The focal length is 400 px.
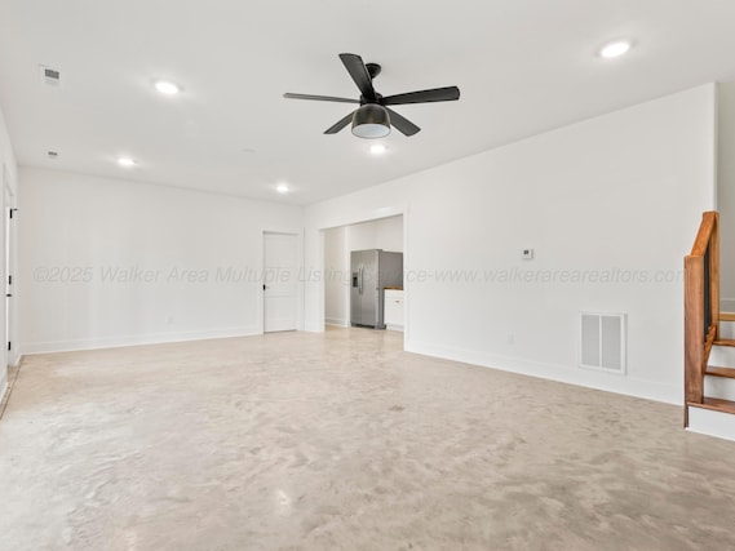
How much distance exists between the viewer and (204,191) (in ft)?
23.5

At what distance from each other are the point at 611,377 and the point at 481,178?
263cm

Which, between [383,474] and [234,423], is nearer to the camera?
[383,474]

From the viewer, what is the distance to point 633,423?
303 cm

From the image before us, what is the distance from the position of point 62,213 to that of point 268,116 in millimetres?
4097

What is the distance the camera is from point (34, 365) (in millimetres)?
4875

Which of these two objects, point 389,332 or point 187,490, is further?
point 389,332

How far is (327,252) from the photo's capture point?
9.65 m

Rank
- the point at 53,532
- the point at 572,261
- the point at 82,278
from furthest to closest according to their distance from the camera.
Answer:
1. the point at 82,278
2. the point at 572,261
3. the point at 53,532

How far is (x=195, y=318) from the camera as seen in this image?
7060mm

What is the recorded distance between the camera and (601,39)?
105 inches

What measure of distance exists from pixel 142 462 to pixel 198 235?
5.35 metres

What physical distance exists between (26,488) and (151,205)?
17.8 ft

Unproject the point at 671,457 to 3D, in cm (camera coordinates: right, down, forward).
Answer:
(183, 110, 247)

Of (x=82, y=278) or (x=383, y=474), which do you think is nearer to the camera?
(x=383, y=474)

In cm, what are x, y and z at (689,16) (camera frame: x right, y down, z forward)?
(193, -156, 247)

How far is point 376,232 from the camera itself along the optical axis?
32.5 feet

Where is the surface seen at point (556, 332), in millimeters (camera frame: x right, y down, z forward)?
(1991, 602, 4312)

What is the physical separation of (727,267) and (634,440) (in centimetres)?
256

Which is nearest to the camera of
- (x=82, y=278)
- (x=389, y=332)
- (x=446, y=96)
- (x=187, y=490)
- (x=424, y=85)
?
(x=187, y=490)

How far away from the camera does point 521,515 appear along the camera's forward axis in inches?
73.2

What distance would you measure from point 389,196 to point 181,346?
13.3ft

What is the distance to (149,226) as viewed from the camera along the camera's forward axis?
6598mm
